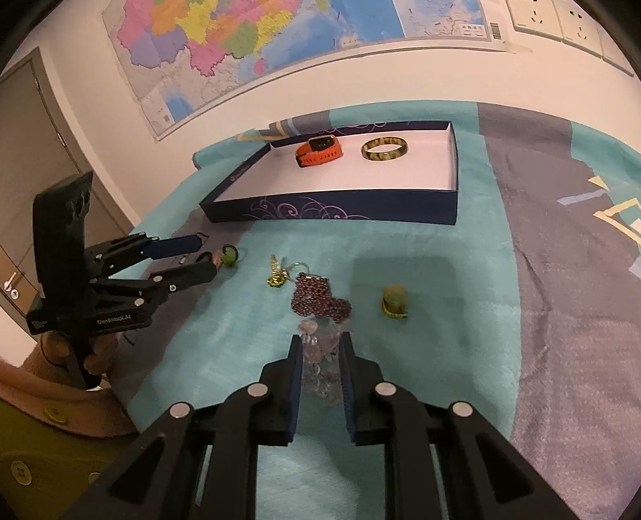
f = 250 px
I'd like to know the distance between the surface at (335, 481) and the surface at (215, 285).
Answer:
approximately 19.1 cm
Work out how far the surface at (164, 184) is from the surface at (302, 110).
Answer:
approximately 71.0 cm
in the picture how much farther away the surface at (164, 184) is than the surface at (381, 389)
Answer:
approximately 77.0 cm
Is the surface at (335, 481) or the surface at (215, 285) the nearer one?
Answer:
the surface at (335, 481)
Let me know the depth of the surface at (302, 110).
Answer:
approximately 43.8 cm
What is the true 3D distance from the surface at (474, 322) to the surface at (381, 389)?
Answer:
approximately 8.5 cm
